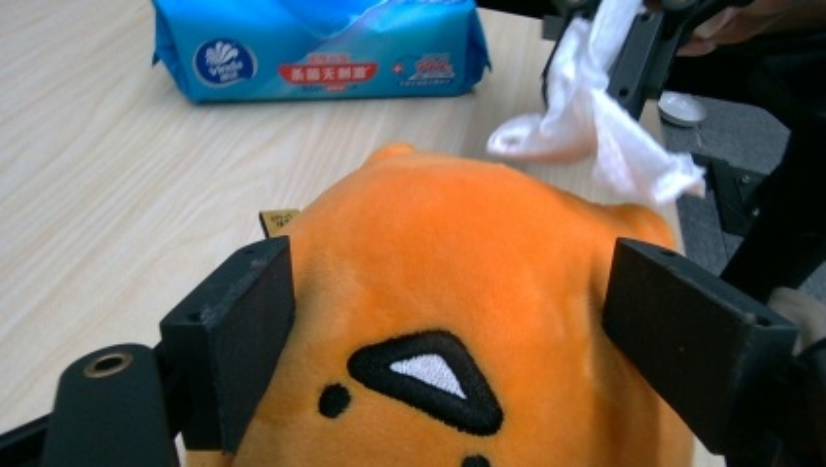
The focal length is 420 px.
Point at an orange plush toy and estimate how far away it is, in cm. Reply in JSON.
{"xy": [450, 364], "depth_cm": 8.4}
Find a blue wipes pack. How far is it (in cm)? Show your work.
Position in the image: (250, 49)
Edges: (156, 51), (486, 51)
Span in the image = 486 − 156 = 330 px
Actual span ≈ 20.5 cm
Depth = focal length × actual span / span in the image = 420 × 20.5 / 330 = 26.1 cm
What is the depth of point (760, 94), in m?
0.298
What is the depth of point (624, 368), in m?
0.089
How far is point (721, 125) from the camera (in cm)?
143.8
